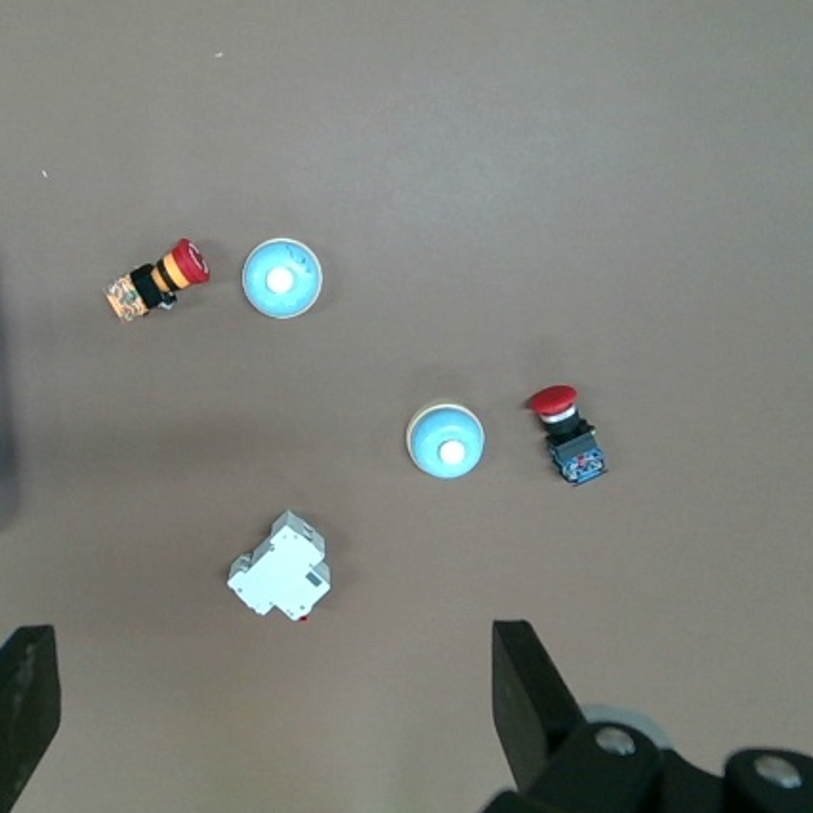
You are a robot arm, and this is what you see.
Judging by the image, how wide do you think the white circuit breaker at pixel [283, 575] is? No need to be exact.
0.08 m.
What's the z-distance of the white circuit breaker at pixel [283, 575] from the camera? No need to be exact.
0.61 m.
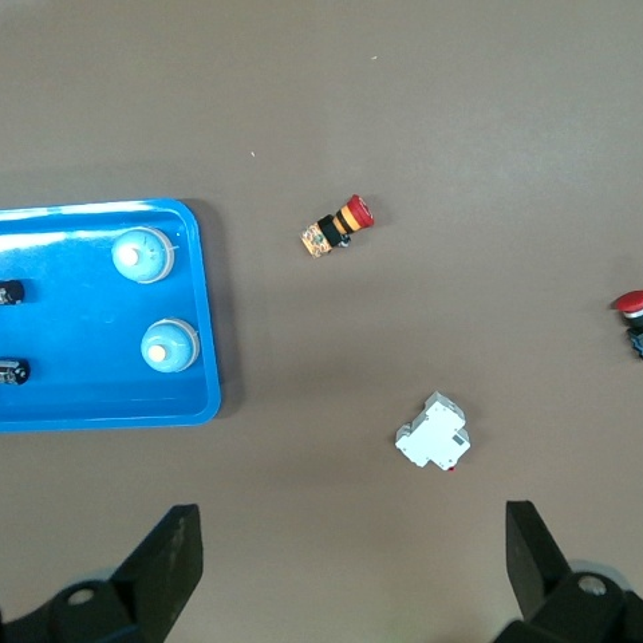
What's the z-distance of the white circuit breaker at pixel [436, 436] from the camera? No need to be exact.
0.59 m.
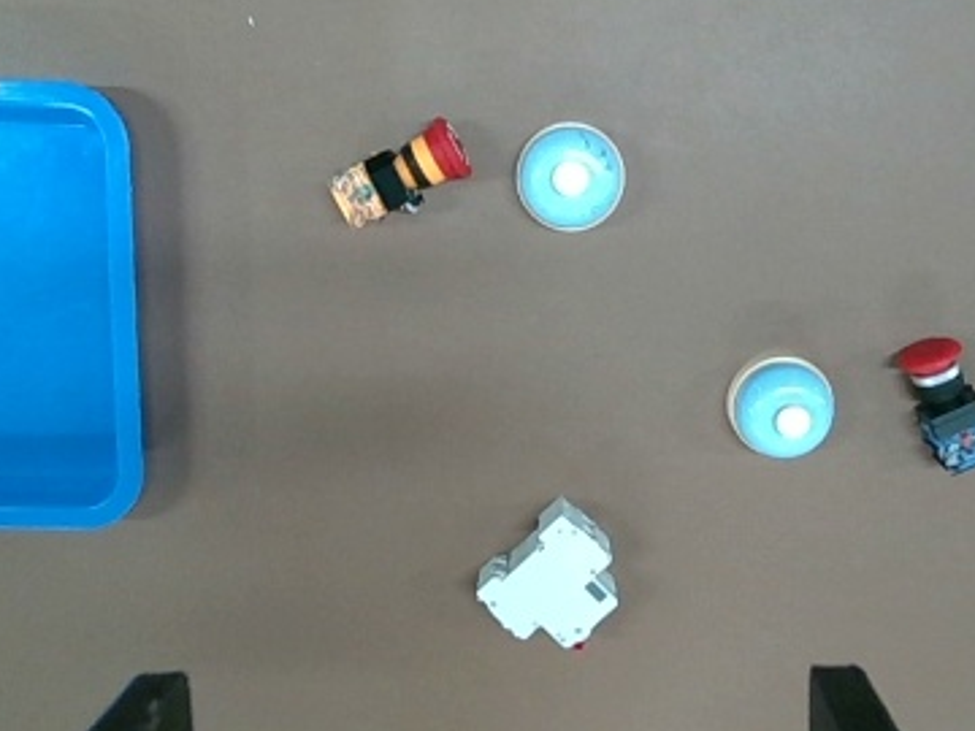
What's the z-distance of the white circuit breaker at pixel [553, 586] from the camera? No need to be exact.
0.63 m.
